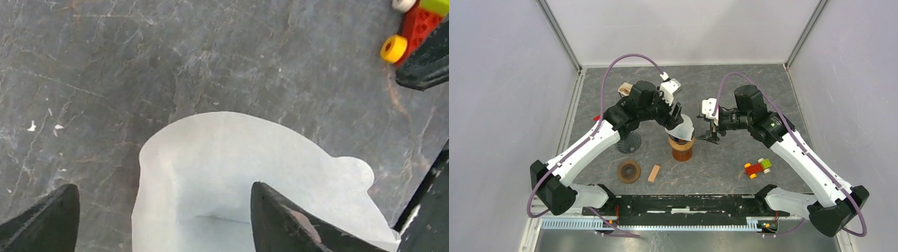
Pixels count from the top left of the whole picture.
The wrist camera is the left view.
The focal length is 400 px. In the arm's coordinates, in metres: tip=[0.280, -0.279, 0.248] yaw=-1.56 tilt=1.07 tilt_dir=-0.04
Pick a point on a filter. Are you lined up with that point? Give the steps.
Filter: at (231, 223)
Spot straight below the gripper: (160, 193)
Error right in the image ≈ 0.033 m
Error up in the image ≈ -0.013 m
Image right, in the arm's axes = (cos(yaw), sin(yaw)) = (cos(-1.56), sin(-1.56)) = (0.011, -1.000)
Image up, in the arm's axes = (-sin(yaw), cos(yaw)) = (1.000, 0.011)
Move = error right × image right + error up × image up = 0.033 × (0.011, -1.000) + (-0.013) × (1.000, 0.011) = (-0.013, -0.033) m
Goal = tip + move = (0.280, -0.279) + (-0.013, -0.033) = (0.267, -0.312) m
Length of the move = √((-0.013)² + (-0.033)²) = 0.035 m
Lined up (within 0.02 m)? 0.035 ≥ 0.02, so no
